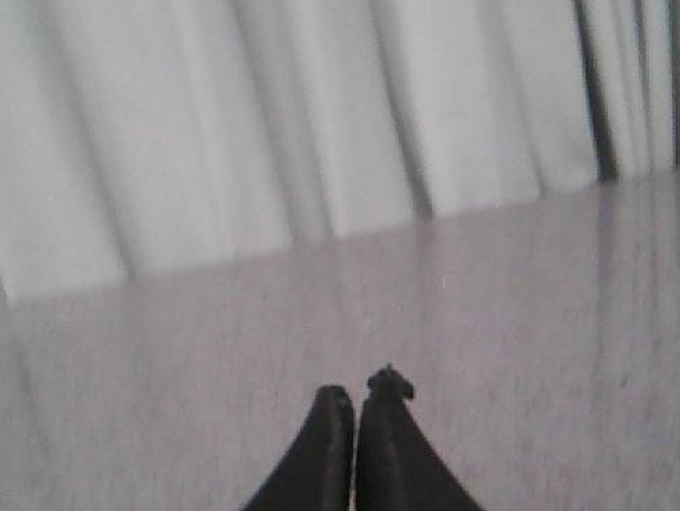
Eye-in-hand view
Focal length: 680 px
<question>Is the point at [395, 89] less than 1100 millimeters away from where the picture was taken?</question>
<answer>Yes.</answer>
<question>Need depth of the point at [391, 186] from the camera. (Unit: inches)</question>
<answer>Approx. 27.5 inches.</answer>
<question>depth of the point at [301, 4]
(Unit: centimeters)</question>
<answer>Approx. 60.8 centimeters.</answer>
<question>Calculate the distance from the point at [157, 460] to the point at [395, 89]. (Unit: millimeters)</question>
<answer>Approx. 473 millimeters.</answer>
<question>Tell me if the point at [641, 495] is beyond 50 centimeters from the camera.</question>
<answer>No.</answer>
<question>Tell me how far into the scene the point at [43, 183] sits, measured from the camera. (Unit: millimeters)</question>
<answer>Approx. 585 millimeters.</answer>
